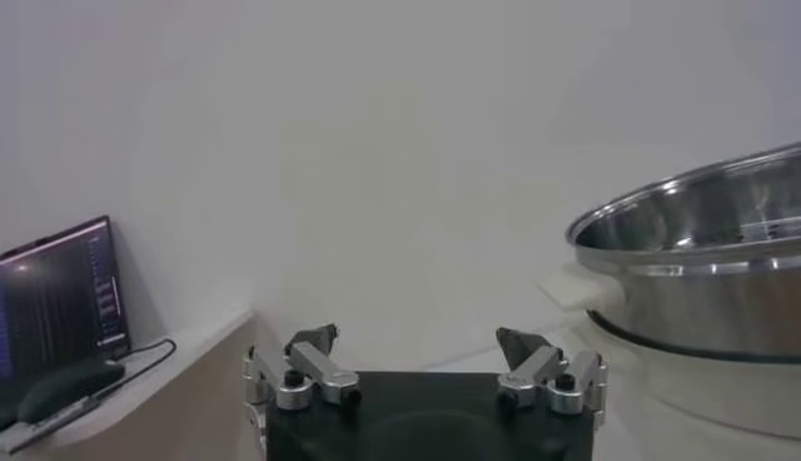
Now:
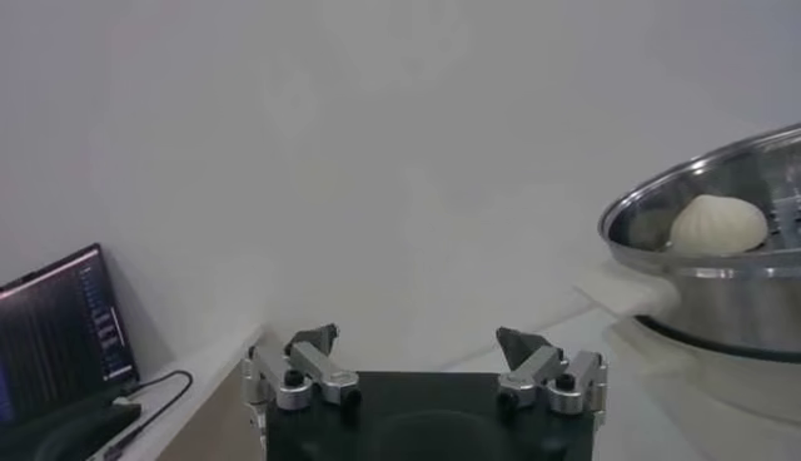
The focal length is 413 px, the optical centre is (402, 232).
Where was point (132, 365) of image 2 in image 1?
[125, 333]
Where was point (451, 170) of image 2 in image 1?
[445, 176]
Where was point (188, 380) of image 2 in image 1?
[172, 347]
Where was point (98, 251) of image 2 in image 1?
[106, 222]
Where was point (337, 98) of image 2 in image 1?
[343, 98]
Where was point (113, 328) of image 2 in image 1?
[111, 297]
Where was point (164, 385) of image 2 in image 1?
[151, 352]
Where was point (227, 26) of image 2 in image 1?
[247, 24]
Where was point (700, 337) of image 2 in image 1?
[640, 335]
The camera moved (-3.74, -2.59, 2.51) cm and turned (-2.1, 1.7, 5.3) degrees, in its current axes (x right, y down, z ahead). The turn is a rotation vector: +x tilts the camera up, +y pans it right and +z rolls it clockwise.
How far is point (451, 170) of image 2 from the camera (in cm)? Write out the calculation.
In image 1: (445, 176)
Lens distortion: small
Without the rotation = (445, 176) rotated by (2.1, -1.7, -5.3) degrees = (427, 157)
Parallax in x = 427 − 451 = -24 px
Pixels from centre = 427 − 402 = 25 px
Depth = (focal length × move right − pixels from centre × move ahead) / parallax = (413 × (-3.74) − 25 × 2.51) / (-24) = (-1544.62 − 62.75) / (-24) = -1607.37 / (-24) = 67.0 cm
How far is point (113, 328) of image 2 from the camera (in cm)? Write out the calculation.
In image 1: (111, 297)
Lens distortion: small
Without the rotation = (111, 297) rotated by (2.1, -1.7, -5.3) degrees = (101, 310)
Parallax in y = 310 − 328 = -18 px
Pixels from centre = 310 − 232 = 78 px
Depth = (focal length × move down − pixels from centre × move ahead) / parallax = (413 × (-2.59) − 78 × 2.51) / (-18) = (-1069.67 − 195.78) / (-18) = -1265.45 / (-18) = 70.3 cm
